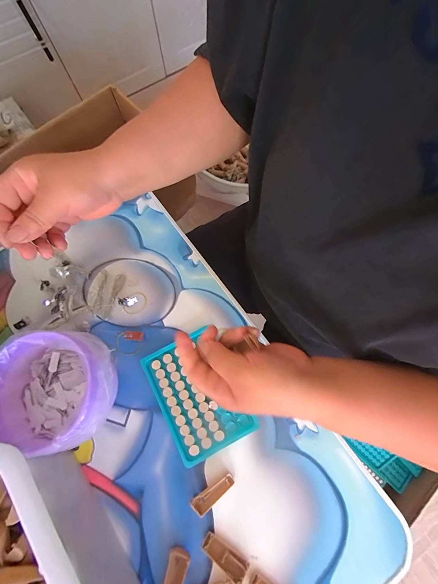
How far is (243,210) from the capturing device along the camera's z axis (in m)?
0.490

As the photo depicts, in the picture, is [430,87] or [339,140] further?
[339,140]

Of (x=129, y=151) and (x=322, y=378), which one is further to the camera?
(x=129, y=151)

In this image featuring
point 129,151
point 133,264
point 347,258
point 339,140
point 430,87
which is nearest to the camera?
point 430,87

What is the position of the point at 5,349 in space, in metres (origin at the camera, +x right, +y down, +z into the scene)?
(-0.206, 0.056, 0.261)

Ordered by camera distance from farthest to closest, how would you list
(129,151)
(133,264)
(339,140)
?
(133,264), (129,151), (339,140)

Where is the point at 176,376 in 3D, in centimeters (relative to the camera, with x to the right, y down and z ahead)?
(-5.1, 10.1, 32.2)

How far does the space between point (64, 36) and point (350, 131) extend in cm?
95.9

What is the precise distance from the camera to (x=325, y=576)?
0.273m

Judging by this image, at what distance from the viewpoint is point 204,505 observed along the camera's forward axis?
0.289 metres

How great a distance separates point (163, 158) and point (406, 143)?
216 millimetres

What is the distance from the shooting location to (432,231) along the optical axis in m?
0.165

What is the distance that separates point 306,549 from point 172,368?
0.771 ft

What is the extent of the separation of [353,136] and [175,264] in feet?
0.822

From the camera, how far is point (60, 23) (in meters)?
0.713

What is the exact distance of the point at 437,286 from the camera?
0.171 meters

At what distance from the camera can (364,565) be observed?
27.7 centimetres

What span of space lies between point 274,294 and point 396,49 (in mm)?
243

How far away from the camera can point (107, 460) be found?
31.0 centimetres

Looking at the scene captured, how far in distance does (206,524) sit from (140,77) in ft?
4.024

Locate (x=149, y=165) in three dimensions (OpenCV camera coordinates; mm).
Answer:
(-72, -131, 279)

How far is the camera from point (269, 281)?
13.32 inches
